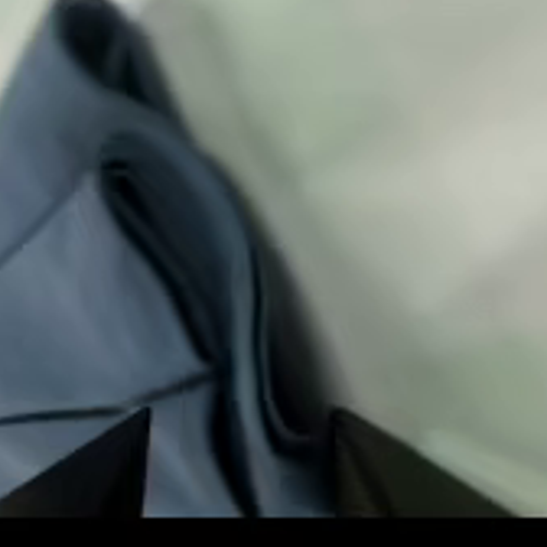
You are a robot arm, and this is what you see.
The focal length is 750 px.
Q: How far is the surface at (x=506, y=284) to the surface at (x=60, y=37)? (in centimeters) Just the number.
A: 12.6
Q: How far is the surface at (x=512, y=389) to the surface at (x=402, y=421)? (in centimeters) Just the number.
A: 3.1
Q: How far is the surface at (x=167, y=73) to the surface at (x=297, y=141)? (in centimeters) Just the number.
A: 4.3
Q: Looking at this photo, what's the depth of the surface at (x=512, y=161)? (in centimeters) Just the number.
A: 12.9
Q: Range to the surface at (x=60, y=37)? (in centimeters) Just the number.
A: 18.9
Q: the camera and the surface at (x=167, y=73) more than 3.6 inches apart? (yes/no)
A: Yes
